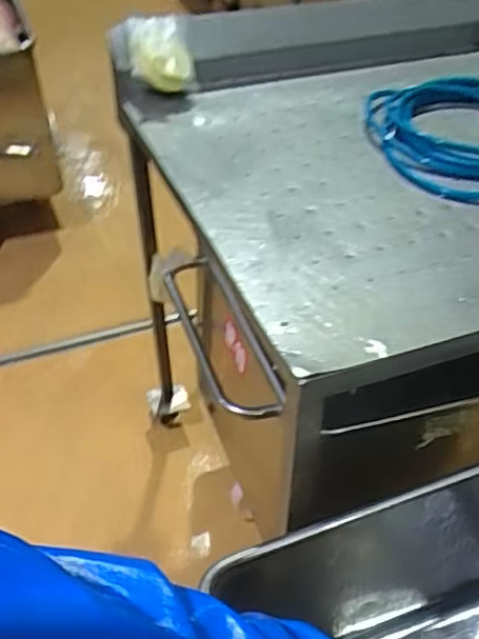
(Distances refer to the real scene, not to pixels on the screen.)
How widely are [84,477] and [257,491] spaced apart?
52.2 centimetres

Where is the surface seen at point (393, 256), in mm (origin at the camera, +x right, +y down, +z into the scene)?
(215, -82, 950)

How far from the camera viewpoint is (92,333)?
211.8cm

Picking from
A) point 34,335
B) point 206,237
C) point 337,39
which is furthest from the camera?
point 34,335

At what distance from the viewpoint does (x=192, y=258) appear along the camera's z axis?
1.308 meters

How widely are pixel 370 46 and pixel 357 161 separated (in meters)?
0.378

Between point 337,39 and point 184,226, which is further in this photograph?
point 337,39

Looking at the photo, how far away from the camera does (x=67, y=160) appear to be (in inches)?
104.52

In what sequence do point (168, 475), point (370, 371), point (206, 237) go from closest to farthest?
point (370, 371), point (206, 237), point (168, 475)

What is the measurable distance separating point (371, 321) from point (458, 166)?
421 mm

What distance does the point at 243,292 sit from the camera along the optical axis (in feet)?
2.972

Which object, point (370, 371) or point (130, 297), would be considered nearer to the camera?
point (370, 371)

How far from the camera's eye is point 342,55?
1.402m

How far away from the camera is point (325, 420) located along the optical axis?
3.070ft

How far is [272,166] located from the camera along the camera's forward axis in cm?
115.3

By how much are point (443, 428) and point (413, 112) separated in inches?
23.24

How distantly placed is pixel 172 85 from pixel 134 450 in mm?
941

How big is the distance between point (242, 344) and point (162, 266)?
0.777 ft

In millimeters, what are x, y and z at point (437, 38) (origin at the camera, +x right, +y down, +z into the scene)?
(401, -548, 1454)

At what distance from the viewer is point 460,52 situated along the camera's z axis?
1.479 metres

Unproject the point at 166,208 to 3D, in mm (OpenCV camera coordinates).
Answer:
(-128, -186, 1246)

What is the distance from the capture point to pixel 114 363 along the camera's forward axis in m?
2.028
